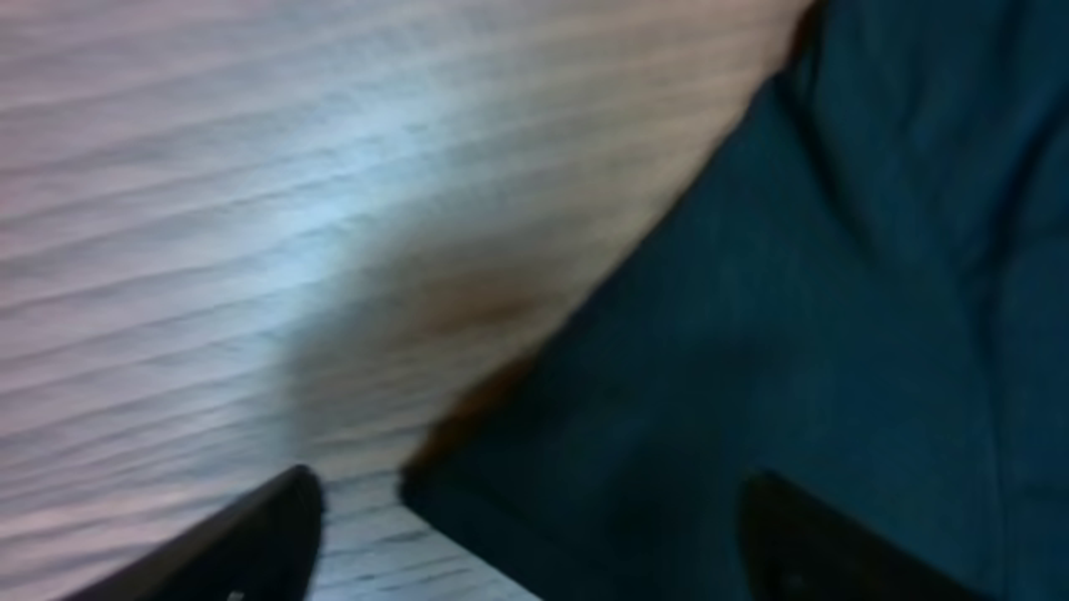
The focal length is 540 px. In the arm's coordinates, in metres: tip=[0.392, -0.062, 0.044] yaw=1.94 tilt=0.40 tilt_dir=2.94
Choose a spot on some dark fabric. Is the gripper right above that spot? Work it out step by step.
Dark fabric: at (819, 339)
Where the gripper would land: (490, 416)
Gap right in the picture: about 0.095 m
Gap up in the picture: about 0.017 m
Picture right, in the arm's axes = (cos(yaw), sin(yaw)) = (cos(1.94), sin(1.94)) = (-0.361, 0.933)
Picture up, in the arm's axes = (-sin(yaw), cos(yaw)) = (-0.933, -0.361)
Move = gap right * picture right + gap up * picture up = 0.095 * (-0.361, 0.933) + 0.017 * (-0.933, -0.361) = (-0.050, 0.082) m
Target = tip + move = (0.392, -0.062) + (-0.050, 0.082) = (0.342, 0.020) m
Distance to move = sqrt((-0.050)^2 + 0.082^2) = 0.096 m
Lined up (within 0.02 m)? 0.096 >= 0.02, so no
